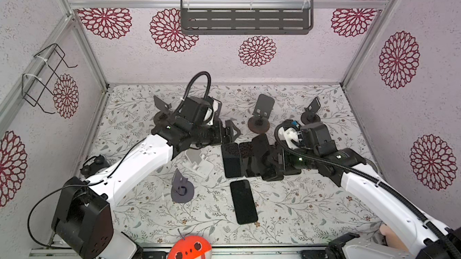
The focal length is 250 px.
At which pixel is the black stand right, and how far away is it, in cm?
(315, 104), 103.5 cm
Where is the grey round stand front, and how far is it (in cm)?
(182, 190), 84.9 cm
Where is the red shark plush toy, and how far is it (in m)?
(189, 255), 0.695 m
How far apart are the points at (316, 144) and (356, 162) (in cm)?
9.8
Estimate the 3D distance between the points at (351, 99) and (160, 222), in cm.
103.2
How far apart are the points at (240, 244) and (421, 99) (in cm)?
75.5
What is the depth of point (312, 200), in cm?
88.6
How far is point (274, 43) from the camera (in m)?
1.119
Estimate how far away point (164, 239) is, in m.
0.805
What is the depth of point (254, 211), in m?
0.854
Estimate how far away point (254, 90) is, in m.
1.226
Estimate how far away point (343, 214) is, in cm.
85.5
